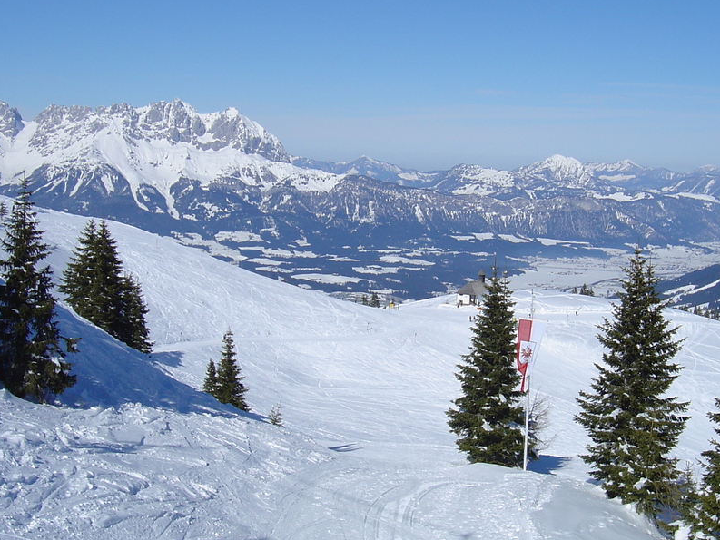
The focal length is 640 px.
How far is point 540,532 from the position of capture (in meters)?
13.4

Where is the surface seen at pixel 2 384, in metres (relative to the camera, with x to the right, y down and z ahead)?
(-9.08, 2.94, 17.44)

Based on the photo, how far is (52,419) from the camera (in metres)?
15.7

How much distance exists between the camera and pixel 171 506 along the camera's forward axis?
12368 mm

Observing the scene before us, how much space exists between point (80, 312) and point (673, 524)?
3661 centimetres

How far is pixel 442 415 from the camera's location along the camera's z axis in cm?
3940

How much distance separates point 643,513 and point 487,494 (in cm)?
448

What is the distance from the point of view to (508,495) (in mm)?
16080

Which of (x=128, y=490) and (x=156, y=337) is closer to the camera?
(x=128, y=490)

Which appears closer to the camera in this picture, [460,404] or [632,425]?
[632,425]

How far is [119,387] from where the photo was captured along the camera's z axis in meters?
22.9

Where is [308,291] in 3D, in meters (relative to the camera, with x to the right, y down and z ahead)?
(-5.69, 2.52, 73.85)

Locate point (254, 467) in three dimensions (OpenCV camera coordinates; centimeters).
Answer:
(-261, 499, 1646)

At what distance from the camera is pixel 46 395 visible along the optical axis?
17.8 meters

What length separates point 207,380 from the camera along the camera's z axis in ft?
118

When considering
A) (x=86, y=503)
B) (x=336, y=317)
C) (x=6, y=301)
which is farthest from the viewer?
(x=336, y=317)

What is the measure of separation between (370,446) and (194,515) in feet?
49.1

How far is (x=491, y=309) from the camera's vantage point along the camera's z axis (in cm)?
2460

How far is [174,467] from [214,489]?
133cm

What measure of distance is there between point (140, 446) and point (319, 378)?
3142cm

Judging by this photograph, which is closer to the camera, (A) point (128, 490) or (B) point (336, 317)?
(A) point (128, 490)

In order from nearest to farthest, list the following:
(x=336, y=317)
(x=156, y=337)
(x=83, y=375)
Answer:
(x=83, y=375) → (x=156, y=337) → (x=336, y=317)

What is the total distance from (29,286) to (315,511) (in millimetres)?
9208
